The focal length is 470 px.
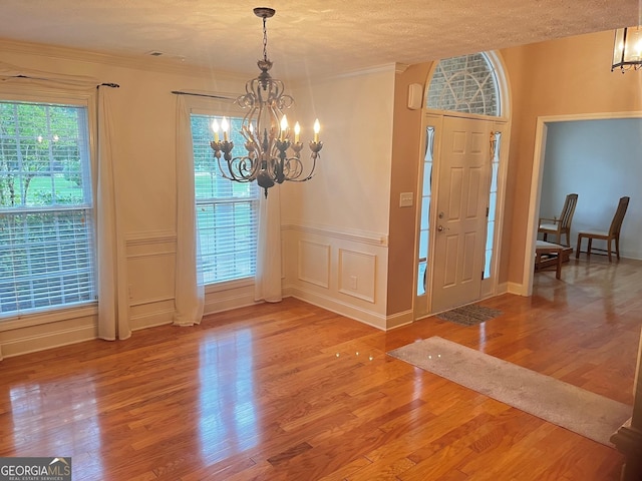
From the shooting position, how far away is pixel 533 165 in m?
5.33

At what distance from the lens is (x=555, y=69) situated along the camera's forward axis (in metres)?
5.00

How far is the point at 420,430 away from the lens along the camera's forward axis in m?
2.78

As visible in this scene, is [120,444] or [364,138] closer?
[120,444]

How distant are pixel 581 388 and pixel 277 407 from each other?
2.15 metres

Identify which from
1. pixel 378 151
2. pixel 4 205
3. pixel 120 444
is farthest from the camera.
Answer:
pixel 378 151

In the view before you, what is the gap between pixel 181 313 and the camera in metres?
4.50

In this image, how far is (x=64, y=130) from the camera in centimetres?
376

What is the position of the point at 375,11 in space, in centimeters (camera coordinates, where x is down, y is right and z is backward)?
(-126, 30, -256)

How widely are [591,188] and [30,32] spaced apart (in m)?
8.21

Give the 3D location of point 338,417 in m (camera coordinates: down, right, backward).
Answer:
(1.11, 0.11, -2.91)

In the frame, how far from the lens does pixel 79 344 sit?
3.99m

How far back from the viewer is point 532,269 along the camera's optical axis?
5488mm

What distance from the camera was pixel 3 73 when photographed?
3416 mm

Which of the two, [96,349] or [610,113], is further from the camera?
[610,113]

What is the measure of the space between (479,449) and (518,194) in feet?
12.0

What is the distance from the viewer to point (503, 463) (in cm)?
249

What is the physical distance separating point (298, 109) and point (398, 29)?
229 cm

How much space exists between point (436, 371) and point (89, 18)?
11.0ft

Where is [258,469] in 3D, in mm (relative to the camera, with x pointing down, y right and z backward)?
(1190, -325, -2414)

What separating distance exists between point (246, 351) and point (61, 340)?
5.19 ft

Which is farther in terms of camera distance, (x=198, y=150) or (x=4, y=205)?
(x=198, y=150)

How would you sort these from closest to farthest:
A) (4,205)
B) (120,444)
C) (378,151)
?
(120,444) < (4,205) < (378,151)
